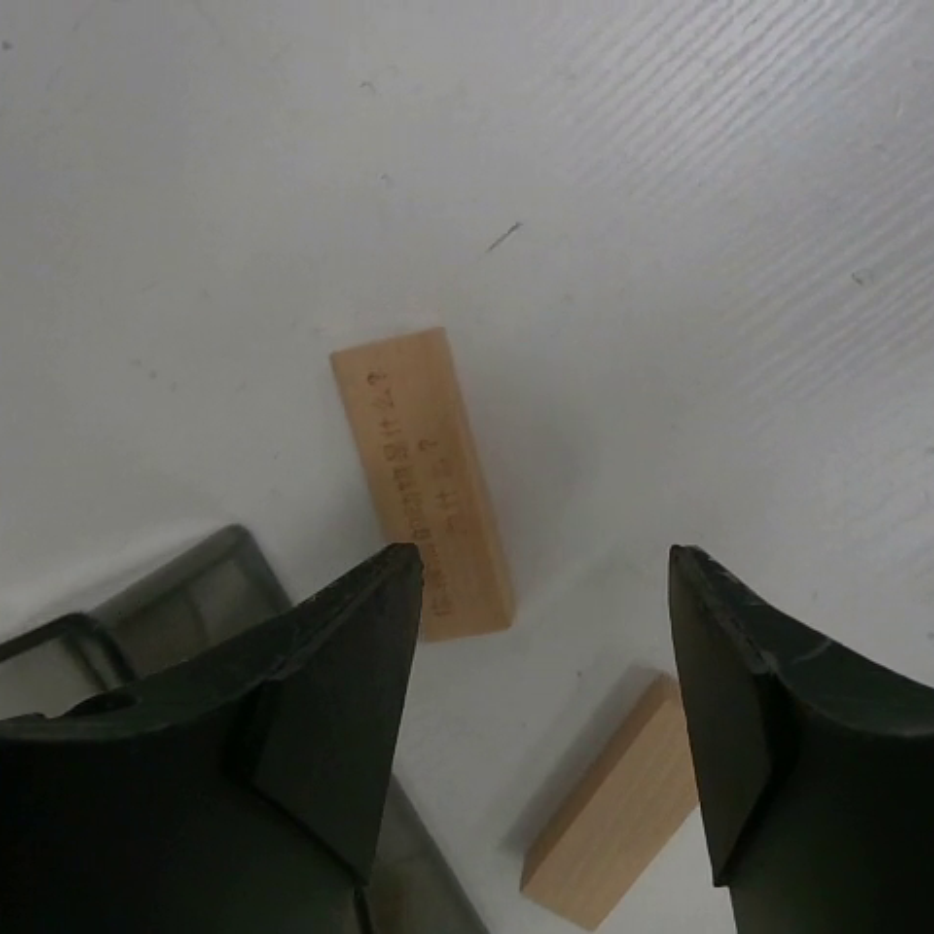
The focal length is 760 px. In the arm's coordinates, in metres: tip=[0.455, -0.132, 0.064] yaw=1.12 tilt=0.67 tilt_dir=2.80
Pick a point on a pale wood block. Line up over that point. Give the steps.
Pale wood block: pixel (399, 380)
Going straight down, the gripper lands at: (560, 504)
Error right in the image: about -0.034 m
Error up in the image: about 0.033 m
Image right, in the arm's axes = (cos(yaw), sin(yaw)) = (cos(1.12), sin(1.12)) = (0.436, 0.900)
Image up, in the arm's axes = (-sin(yaw), cos(yaw)) = (-0.900, 0.436)
Move = error right * image right + error up * image up = -0.034 * (0.436, 0.900) + 0.033 * (-0.900, 0.436) = (-0.045, -0.016) m
Target = tip + move = (0.455, -0.132) + (-0.045, -0.016) = (0.410, -0.148) m
Length of the move = sqrt((-0.045)^2 + (-0.016)^2) = 0.048 m
Lined up to begin with (within 0.02 m)? 0.048 >= 0.02, so no
